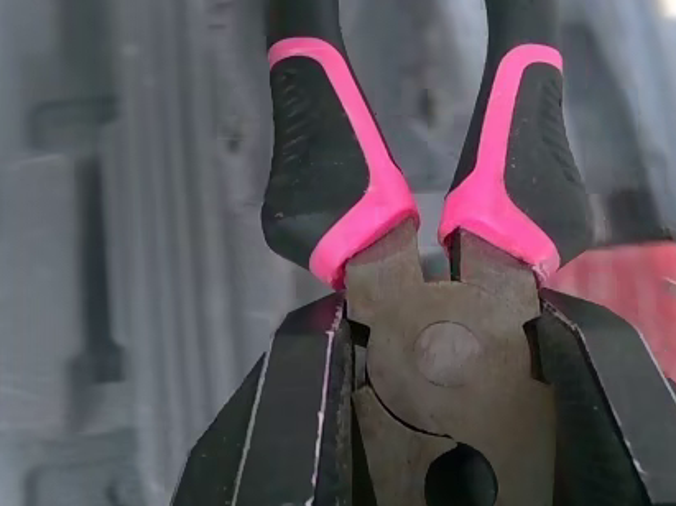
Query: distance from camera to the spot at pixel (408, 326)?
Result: around 0.083 m
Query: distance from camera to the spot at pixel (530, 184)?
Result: around 0.089 m
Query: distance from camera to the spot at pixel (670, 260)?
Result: around 0.144 m
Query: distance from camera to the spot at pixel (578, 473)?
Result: around 0.069 m
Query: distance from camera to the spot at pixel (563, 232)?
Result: around 0.089 m
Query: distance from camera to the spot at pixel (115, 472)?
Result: around 0.143 m
